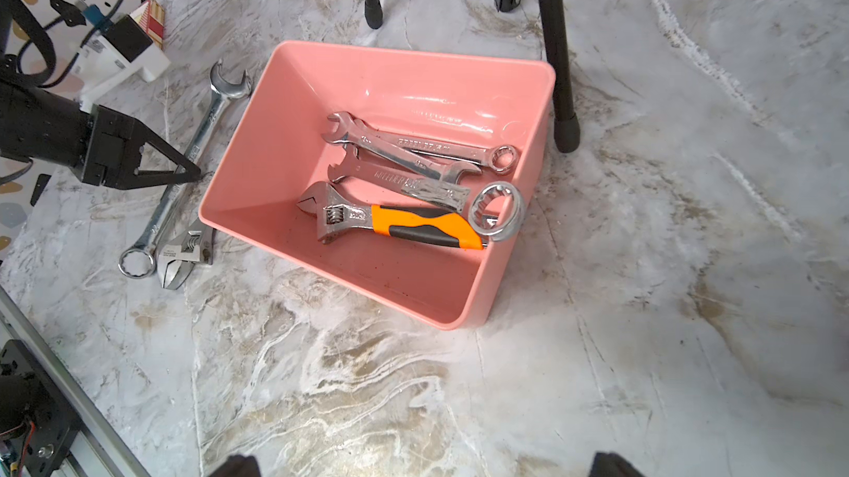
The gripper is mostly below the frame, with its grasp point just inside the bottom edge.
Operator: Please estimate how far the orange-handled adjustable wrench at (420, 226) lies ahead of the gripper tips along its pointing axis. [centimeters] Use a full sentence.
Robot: The fingertips would draw even with the orange-handled adjustable wrench at (420, 226) after a forward move of 20 cm.
